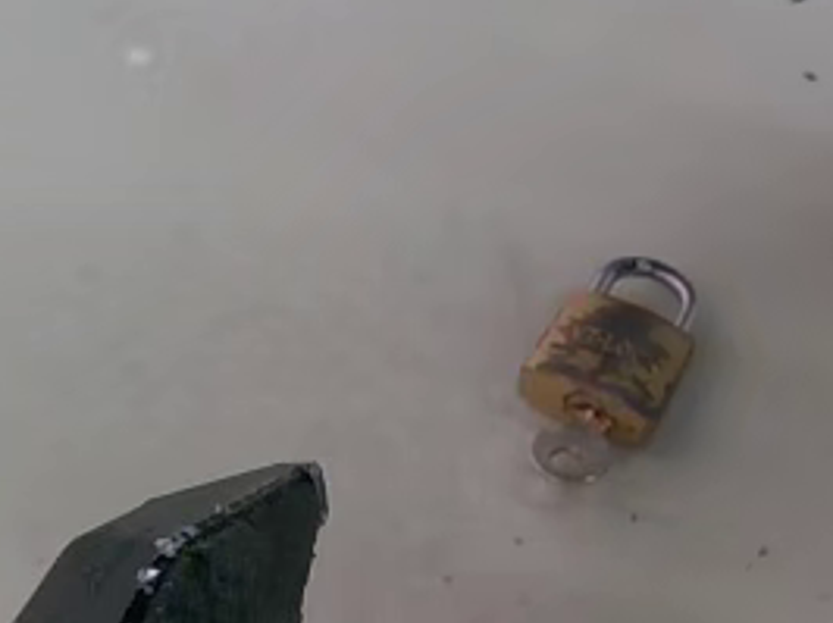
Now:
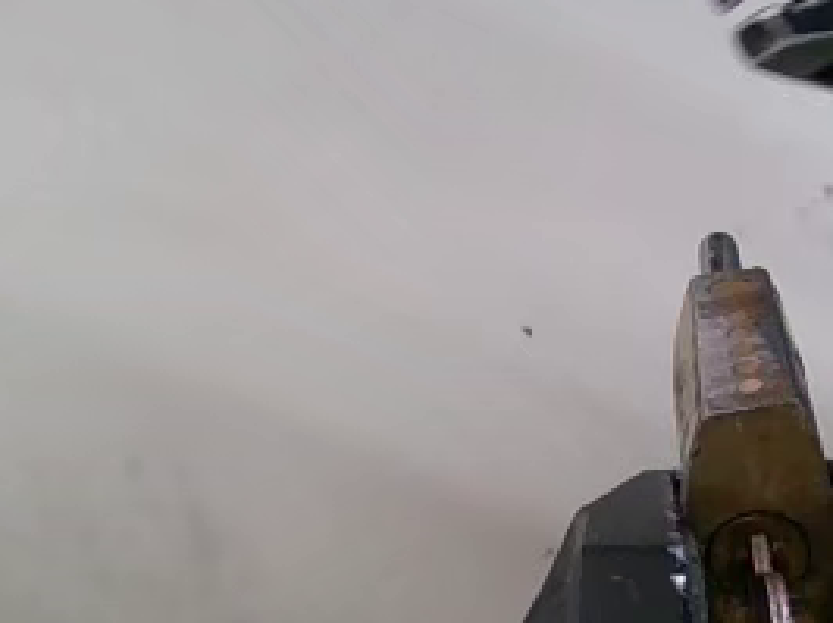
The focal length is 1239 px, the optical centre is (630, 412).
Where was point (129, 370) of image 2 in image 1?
[447, 139]
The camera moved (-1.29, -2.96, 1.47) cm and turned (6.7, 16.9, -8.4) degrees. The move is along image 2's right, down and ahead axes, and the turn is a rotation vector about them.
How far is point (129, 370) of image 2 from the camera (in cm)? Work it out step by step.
Match in image 1: (447, 139)
Lens distortion: small
Corrected for the turn = (447, 139) rotated by (-6.7, -16.9, 8.4) degrees = (90, 218)
Parallax in y = 218 - 370 = -152 px
Pixels from centre = 218 - 412 = -194 px
Depth = (focal length * move down - pixels from centre * move ahead) / parallax = (1239 * (-2.96) - (-194) * 1.47) / (-152) = (-3667.44 - (-285.18)) / (-152) = -3382.26 / (-152) = 22.3 cm
